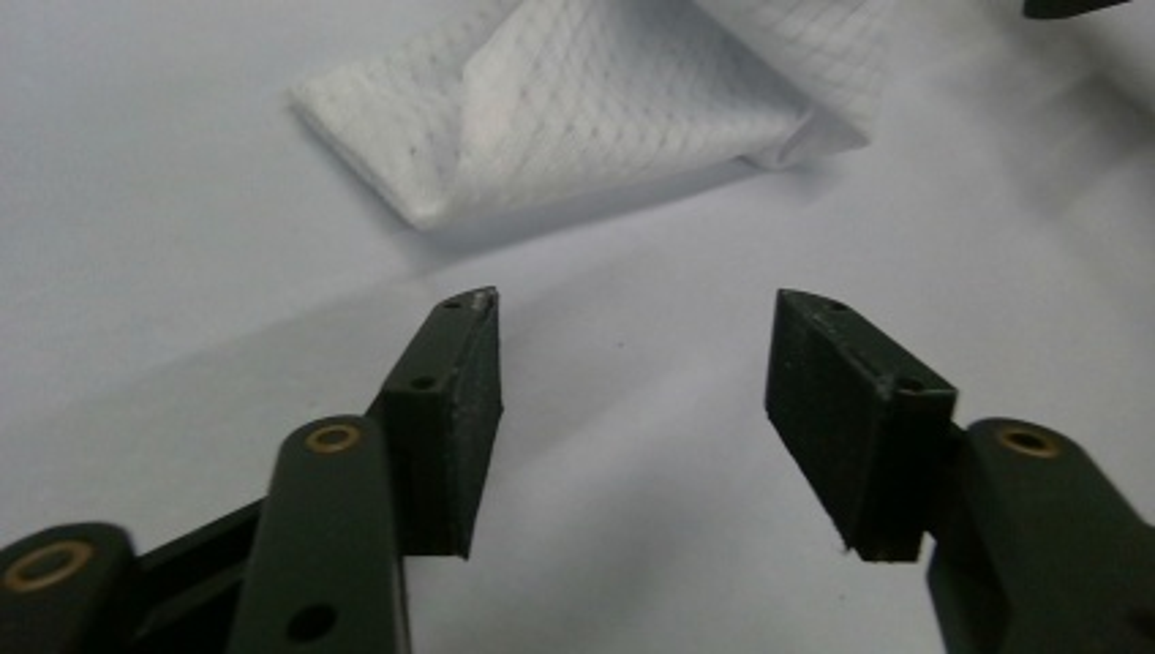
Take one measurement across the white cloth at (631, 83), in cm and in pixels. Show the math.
Real span ≈ 13.7 cm
Edge pixels: (324, 137), (885, 39)
Span in the image = √((885 − 324)² + (137 − 39)²) = 569 px
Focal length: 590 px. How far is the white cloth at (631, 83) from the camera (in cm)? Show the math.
Distance from the camera = focal length × real span ÷ span in the image = 590 × 13.7 ÷ 569 = 14.2 cm
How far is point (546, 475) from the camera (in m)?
0.118
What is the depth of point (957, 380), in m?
0.172
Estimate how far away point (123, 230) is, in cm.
10.8
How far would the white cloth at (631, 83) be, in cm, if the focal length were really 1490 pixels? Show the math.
Distance from the camera = focal length × real span ÷ span in the image = 1490 × 13.7 ÷ 569 = 35.9 cm
